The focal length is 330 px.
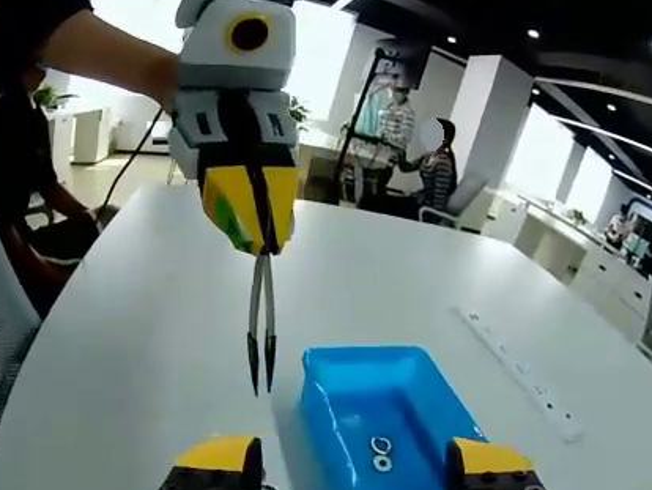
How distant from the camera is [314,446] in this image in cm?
22.8

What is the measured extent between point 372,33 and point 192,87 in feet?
15.388

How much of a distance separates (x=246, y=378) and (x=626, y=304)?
259.4 cm

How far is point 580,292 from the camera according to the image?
2029 mm

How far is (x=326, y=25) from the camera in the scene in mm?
3731

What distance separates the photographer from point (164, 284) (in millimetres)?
381

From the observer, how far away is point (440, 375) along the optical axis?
267 mm

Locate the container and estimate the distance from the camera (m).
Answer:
(325, 429), 0.211 m

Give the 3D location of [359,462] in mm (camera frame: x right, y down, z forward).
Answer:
(24, 169, 219)

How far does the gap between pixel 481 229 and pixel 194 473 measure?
15.496 ft

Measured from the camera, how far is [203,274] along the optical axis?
42.4cm

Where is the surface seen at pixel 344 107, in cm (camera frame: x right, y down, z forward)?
(20.9, -185.1, 421.5)

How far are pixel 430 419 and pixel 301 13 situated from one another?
464.9 centimetres

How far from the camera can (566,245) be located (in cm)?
272.5

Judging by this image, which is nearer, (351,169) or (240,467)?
(240,467)

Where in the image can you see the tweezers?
(268, 320)

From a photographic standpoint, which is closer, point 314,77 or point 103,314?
point 103,314

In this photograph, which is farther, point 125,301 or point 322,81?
point 322,81

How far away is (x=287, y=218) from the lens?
15.8 centimetres
